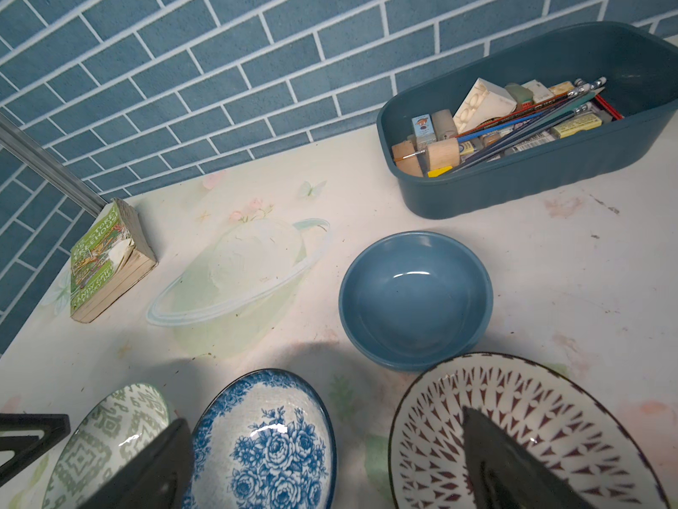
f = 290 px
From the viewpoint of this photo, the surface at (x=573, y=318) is 0.23 meters away.
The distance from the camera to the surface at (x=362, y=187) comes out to 0.39 meters.
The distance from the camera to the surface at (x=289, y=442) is 0.22 meters.
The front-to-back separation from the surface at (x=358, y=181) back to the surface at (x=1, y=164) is 0.09 meters.
